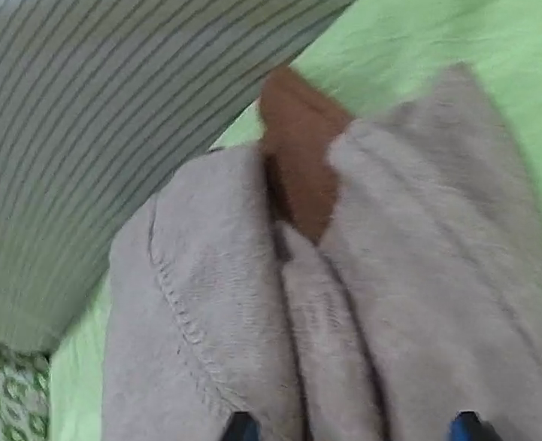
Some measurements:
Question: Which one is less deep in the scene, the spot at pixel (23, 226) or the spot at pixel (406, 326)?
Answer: spot at pixel (406, 326)

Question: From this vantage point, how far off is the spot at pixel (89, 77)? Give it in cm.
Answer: 29.0

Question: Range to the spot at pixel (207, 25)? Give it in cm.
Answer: 26.5

